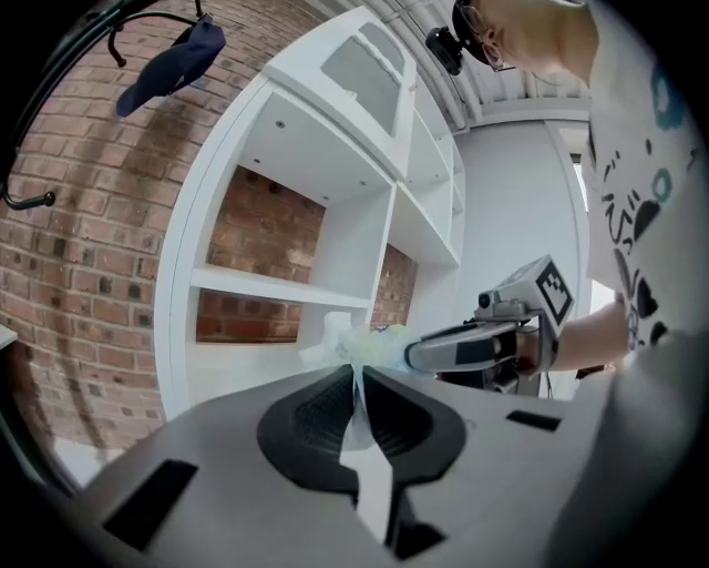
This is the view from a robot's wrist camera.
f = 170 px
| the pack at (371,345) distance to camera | 13 centimetres. |
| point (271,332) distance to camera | 48 centimetres. |
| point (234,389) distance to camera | 27 centimetres. |
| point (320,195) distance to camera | 40 centimetres. |
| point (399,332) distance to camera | 15 centimetres. |
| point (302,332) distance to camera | 43 centimetres. |
